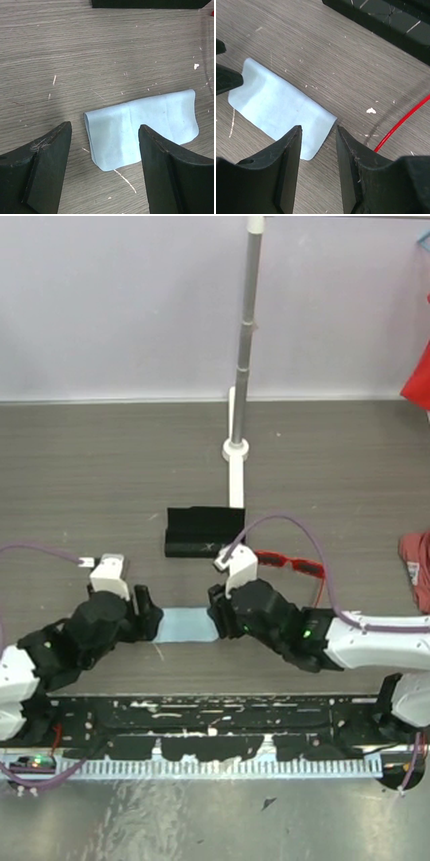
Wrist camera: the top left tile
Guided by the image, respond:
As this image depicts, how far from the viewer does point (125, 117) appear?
194mm

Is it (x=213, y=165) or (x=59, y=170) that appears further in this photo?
(x=59, y=170)

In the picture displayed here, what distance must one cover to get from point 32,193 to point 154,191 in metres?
0.067

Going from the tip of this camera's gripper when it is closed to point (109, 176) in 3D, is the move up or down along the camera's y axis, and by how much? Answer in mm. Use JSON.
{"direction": "down", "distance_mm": 56}

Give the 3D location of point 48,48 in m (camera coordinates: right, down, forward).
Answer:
(-0.059, -0.060, 0.176)

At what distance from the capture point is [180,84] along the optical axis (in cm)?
22.2

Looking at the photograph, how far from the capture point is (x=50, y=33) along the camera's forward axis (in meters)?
0.178

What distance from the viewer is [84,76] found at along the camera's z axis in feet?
0.607

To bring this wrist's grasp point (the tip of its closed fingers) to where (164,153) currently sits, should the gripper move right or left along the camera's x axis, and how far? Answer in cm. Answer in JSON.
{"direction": "right", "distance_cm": 3.1}

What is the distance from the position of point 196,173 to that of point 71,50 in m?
0.165

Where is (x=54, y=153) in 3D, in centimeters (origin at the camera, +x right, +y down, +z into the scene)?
(-3.1, 2.8, 10.3)

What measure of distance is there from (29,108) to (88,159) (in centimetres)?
7.7

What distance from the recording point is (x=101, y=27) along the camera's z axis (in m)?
0.196

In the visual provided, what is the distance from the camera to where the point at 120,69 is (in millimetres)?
198

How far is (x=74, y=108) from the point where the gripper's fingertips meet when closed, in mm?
46

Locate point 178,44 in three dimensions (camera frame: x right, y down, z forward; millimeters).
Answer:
(94, -81, 227)

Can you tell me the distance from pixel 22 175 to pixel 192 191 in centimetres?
6.1

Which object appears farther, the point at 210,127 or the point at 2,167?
the point at 210,127

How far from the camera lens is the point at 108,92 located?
191 millimetres

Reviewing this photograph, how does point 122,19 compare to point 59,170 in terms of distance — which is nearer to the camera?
point 59,170

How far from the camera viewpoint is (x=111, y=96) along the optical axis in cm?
19.2

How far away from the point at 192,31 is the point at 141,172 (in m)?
0.199

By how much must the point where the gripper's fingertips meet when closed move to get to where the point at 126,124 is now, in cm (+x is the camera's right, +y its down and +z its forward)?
(2.4, 0.2, 4.4)

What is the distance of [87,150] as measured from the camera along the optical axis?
17.9 centimetres

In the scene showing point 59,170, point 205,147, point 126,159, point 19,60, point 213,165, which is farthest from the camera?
point 205,147

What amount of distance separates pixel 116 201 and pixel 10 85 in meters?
0.158

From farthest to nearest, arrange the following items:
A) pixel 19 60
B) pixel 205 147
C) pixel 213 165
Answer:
pixel 205 147
pixel 19 60
pixel 213 165
